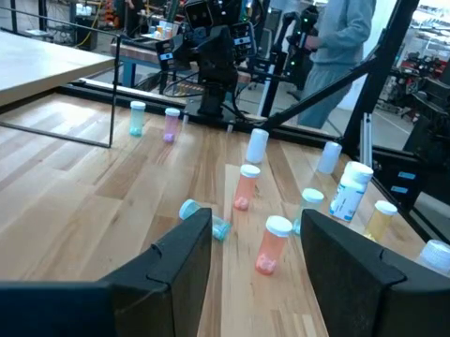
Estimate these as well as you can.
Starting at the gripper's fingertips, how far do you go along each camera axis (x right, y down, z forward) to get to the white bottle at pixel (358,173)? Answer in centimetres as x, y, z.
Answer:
(17.3, -1.5, 33.7)
